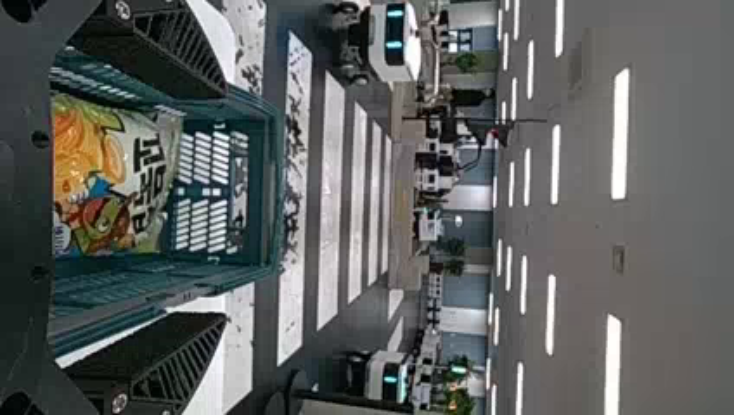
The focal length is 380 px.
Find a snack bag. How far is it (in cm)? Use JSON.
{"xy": [115, 151], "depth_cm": 35.2}
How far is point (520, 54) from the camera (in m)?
9.22
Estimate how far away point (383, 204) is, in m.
5.85
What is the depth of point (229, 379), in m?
1.94
